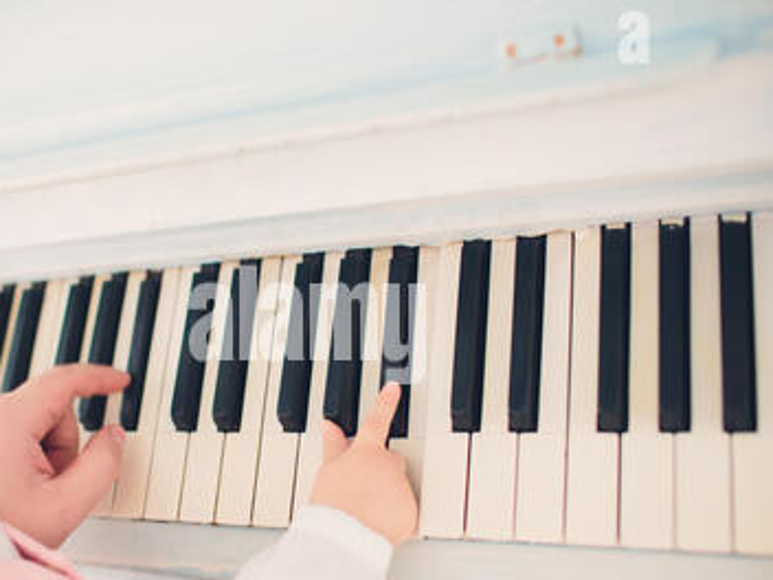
### Distance of point (x=710, y=396) from the lens in mm? Answer in a sentence.
The distance from the camera to point (x=710, y=396) is 423 mm.

### Is the distance from the camera to the white piano key at (x=706, y=414) greater than the distance to point (x=53, y=288)? Yes or no?
No

### How far is the black piano key at (x=675, y=328) from the white piano key at (x=706, y=414) in mm? Answer in a sentence.
The real-world distance between the black piano key at (x=675, y=328) and the white piano key at (x=706, y=414) is approximately 39 mm.

